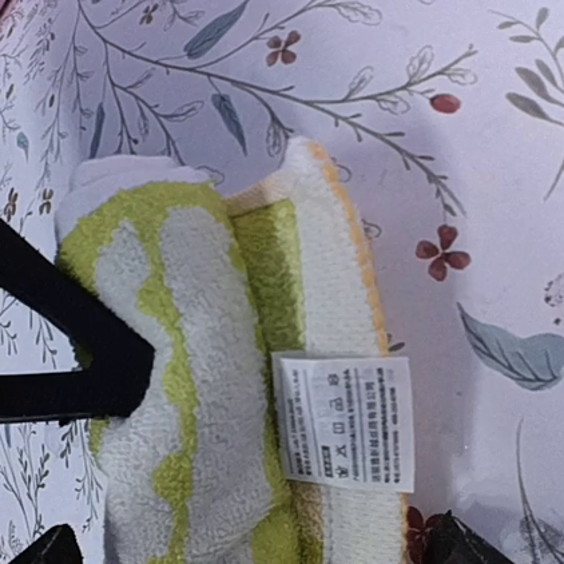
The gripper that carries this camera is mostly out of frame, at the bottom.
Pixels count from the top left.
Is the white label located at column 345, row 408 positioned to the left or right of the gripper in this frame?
Right
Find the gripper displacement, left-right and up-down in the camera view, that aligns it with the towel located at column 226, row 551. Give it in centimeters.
Left: 0.6 centimeters, down: 0.3 centimeters
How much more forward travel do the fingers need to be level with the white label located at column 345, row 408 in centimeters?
1.5 centimeters
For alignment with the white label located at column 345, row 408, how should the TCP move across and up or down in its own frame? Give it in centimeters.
Right: 2.0 centimeters, up: 2.9 centimeters
